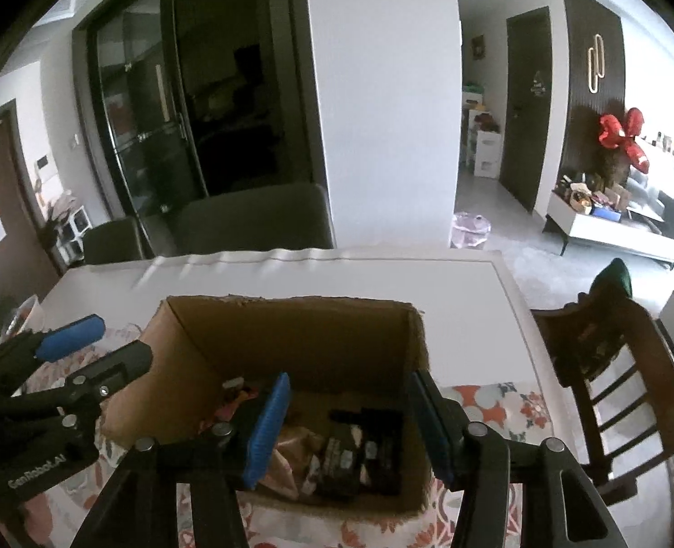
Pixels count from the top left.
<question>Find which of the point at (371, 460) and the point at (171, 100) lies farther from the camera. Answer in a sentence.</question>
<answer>My answer is the point at (171, 100).</answer>
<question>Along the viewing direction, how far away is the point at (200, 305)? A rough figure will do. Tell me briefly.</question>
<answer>Close to 228 millimeters.</answer>
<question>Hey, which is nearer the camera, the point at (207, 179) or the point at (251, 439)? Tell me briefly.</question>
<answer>the point at (251, 439)</answer>
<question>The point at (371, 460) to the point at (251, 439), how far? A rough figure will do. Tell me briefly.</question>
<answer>roughly 204 millimeters</answer>
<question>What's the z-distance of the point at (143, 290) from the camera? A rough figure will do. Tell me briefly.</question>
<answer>Around 525 millimeters.</answer>
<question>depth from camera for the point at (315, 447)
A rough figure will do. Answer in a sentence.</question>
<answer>The point at (315, 447) sits about 235 millimeters away.</answer>
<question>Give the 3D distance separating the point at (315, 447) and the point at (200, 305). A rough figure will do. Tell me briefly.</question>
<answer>Approximately 174 millimeters.</answer>
